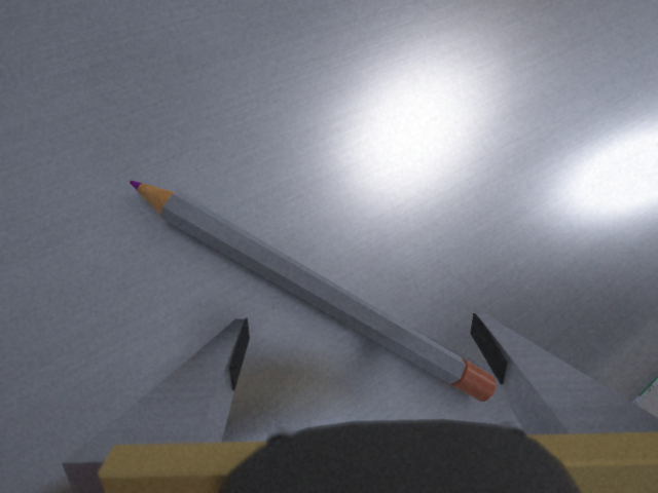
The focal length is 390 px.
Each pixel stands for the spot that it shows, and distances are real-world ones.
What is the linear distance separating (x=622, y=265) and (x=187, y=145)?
20.2cm

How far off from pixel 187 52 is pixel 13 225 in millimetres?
87

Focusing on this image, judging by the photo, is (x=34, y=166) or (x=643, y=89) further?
(x=643, y=89)

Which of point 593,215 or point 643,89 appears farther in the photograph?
point 643,89

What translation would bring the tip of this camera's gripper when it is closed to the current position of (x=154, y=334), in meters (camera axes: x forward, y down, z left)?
(0.011, 0.005, 0.067)

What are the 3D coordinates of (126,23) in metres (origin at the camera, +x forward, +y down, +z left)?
(0.146, -0.085, 0.077)

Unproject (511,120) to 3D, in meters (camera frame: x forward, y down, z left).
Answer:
(0.185, -0.060, -0.088)

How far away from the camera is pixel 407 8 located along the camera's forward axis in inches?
7.21

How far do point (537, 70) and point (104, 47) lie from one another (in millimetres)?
197

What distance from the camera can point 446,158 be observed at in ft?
0.56

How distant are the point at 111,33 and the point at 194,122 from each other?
45 millimetres

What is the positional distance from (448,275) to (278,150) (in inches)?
3.38

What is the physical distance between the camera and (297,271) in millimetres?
133

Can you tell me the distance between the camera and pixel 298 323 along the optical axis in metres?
0.14

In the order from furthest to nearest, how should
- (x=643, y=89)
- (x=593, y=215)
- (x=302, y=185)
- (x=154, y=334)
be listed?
(x=643, y=89) → (x=593, y=215) → (x=302, y=185) → (x=154, y=334)

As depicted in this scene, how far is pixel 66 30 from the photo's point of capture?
14.0 centimetres

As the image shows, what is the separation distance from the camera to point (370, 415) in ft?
0.46

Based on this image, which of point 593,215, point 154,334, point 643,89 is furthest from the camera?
point 643,89

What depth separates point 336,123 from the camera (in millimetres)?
161

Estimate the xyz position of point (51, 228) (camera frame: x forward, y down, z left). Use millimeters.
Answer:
(126, -6, 90)

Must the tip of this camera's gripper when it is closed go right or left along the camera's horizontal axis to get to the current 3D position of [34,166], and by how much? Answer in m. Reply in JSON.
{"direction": "left", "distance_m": 0.107}

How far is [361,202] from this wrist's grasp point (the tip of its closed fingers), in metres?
0.06

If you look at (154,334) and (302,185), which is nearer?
(154,334)

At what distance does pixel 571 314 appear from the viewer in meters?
0.17

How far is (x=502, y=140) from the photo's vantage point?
0.18 m

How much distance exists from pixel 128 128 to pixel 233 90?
42mm
